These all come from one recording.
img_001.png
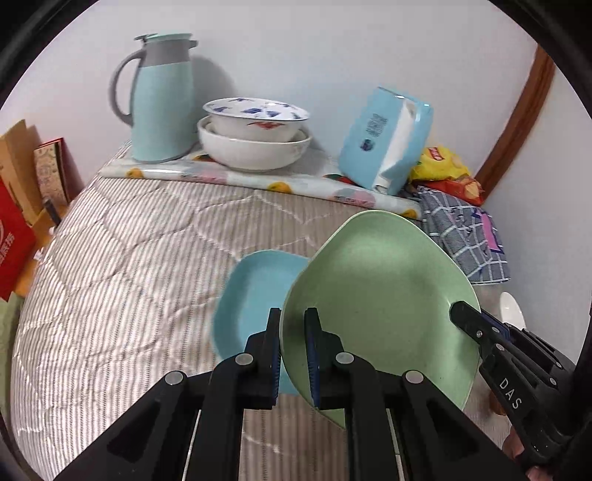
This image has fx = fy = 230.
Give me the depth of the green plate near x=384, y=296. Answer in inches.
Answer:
Around 6.0 inches
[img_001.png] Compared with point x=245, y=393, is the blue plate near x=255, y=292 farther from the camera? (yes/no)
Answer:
Yes
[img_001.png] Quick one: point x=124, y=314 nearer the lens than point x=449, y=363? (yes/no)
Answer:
No
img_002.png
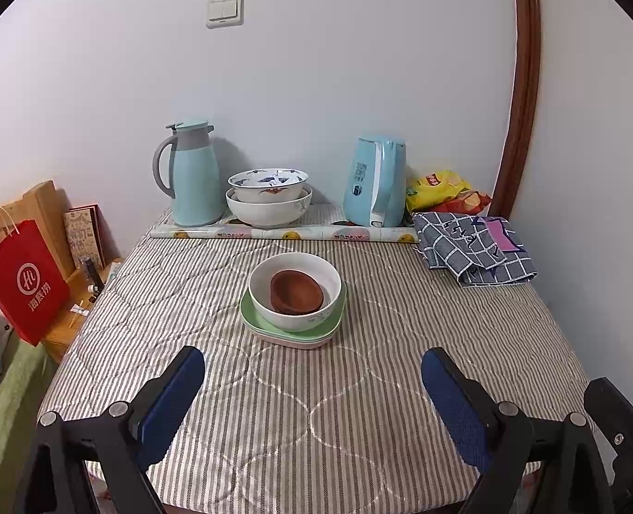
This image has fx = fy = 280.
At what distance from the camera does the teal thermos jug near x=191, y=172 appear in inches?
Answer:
Around 22.0 inches
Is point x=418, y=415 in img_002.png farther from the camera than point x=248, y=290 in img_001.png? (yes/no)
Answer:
Yes
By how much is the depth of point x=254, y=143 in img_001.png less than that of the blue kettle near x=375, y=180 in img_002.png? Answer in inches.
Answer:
11.6 inches
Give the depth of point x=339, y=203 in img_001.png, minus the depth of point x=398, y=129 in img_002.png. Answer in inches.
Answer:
-11.2 inches
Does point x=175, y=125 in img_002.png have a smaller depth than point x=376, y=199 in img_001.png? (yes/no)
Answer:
No
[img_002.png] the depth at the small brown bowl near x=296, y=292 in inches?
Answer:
Around 14.9 inches
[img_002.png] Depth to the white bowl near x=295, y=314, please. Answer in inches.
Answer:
Around 13.6 inches
